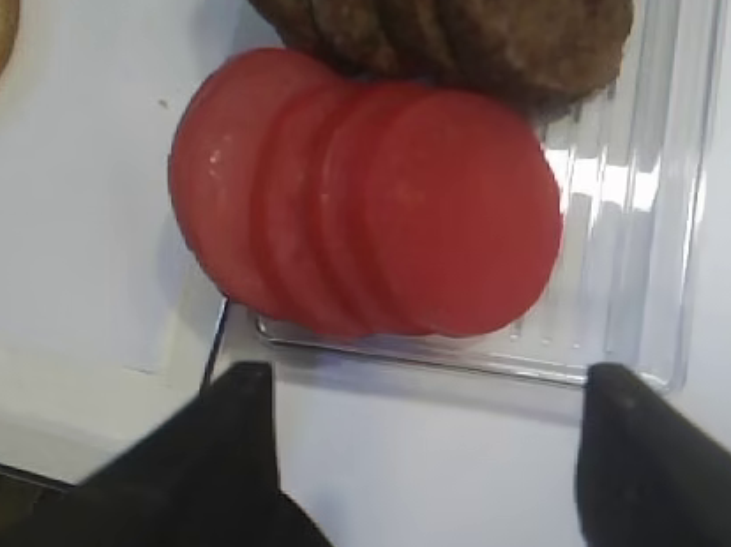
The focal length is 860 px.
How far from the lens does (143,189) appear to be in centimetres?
32.9

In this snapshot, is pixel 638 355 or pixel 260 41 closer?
pixel 638 355

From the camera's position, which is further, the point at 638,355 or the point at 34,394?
the point at 34,394

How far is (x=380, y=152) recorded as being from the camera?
0.256 metres

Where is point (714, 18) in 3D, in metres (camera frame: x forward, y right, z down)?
(0.304, 0.126, -0.093)

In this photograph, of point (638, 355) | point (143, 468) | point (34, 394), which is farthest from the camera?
point (34, 394)

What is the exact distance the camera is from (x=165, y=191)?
1.075ft

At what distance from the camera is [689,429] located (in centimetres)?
9.6

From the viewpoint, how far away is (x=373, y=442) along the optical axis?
1.013 feet

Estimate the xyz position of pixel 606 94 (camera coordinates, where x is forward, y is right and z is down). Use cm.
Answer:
(30.7, 8.8, -6.5)

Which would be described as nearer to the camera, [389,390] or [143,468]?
[143,468]

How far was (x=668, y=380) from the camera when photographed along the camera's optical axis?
294mm

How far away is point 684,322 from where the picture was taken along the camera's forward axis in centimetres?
29.5

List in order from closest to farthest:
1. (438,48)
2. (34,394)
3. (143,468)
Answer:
(143,468)
(438,48)
(34,394)

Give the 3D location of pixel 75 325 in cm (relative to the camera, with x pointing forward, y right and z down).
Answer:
(32.7, -10.6, 1.9)

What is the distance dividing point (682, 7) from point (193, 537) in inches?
11.13

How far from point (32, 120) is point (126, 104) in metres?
0.037

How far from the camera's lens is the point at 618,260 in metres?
0.301

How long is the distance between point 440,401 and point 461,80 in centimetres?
11.3

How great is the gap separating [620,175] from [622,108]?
0.081 ft

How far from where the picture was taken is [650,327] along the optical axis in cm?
29.7

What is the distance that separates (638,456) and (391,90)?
0.193 metres

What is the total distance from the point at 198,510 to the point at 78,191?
0.265 meters
